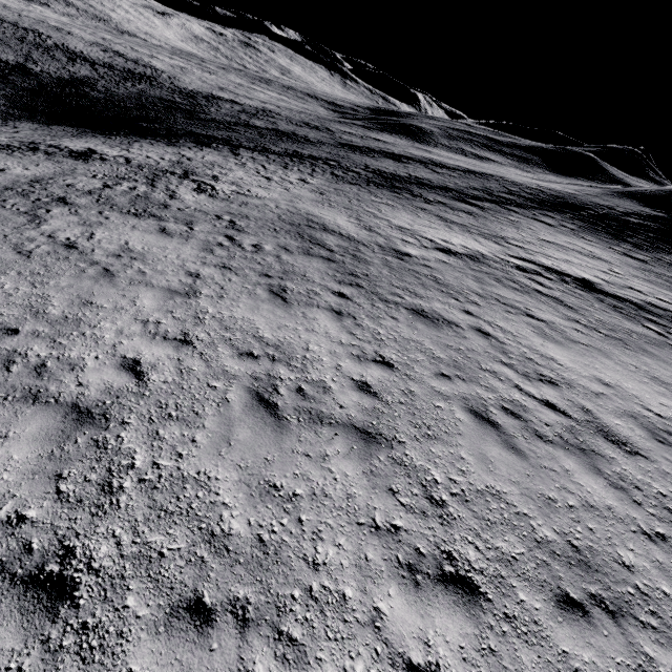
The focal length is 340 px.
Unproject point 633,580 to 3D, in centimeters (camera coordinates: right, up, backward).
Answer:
(378, -310, -427)

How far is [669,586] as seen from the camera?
4301 millimetres

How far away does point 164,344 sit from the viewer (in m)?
6.41

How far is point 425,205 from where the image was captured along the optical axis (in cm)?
2644

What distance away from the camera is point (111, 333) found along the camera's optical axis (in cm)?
641

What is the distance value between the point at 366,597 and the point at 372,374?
12.8 ft

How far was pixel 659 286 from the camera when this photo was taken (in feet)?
64.1

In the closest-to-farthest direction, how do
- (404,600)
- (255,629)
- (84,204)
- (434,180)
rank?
(255,629) < (404,600) < (84,204) < (434,180)

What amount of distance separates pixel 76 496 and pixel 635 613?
21.7 feet

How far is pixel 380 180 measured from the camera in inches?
1276

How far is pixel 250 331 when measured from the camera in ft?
24.1

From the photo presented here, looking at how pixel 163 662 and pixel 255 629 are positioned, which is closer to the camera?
pixel 163 662

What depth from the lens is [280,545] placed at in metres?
3.79

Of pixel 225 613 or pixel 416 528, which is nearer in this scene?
pixel 225 613

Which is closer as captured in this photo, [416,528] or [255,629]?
[255,629]

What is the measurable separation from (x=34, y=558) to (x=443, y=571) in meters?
4.27

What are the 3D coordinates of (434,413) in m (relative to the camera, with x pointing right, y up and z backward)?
(1.82, -1.43, -6.22)

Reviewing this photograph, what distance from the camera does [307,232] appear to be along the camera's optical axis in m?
15.0

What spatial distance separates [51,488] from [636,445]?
31.6ft

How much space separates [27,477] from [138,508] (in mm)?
1359

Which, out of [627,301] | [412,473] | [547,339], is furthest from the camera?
[627,301]

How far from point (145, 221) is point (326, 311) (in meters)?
8.57

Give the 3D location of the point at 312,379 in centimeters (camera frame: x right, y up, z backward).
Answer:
(-45, -82, -636)
